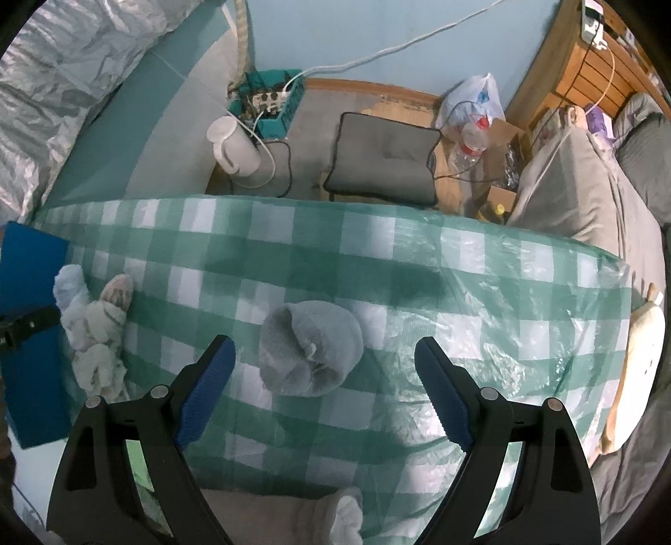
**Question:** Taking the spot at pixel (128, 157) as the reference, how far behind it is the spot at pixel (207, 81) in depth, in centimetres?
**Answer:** 18.1

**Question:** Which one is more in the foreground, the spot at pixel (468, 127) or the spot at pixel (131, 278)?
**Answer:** spot at pixel (131, 278)

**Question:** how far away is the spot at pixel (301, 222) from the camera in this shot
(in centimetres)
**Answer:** 17.6

